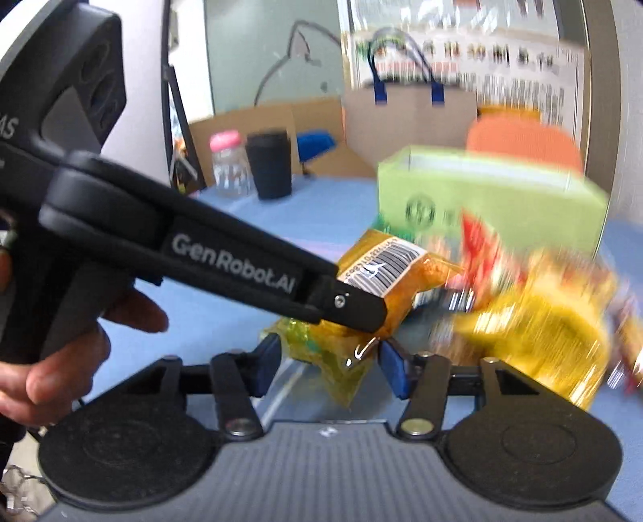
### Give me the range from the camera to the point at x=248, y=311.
Somewhere near 27.5 cm.

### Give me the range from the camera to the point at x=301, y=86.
Somewhere near 118.3 cm.

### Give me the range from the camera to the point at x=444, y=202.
Somewhere near 31.4 cm.

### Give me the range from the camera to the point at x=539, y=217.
Somewhere near 26.5 cm.

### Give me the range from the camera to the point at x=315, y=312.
Somewhere near 10.1 cm.

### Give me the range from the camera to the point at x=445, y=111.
Somewhere near 76.2 cm.

